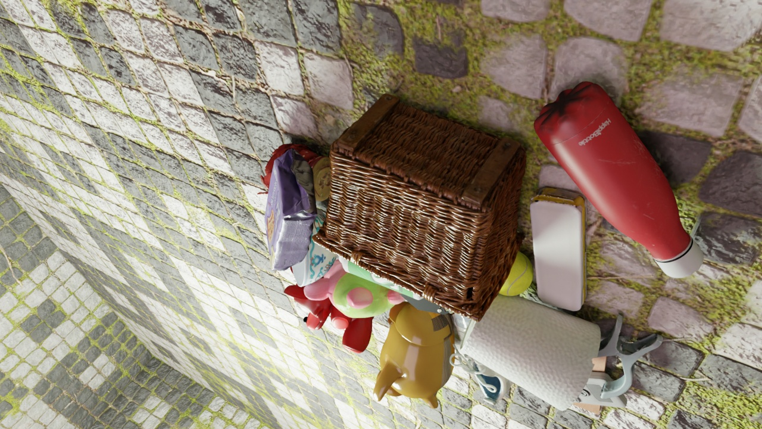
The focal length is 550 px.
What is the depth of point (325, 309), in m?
1.028
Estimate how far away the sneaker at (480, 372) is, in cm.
95.2
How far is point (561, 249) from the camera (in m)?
0.697
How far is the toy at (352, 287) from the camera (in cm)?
99.1
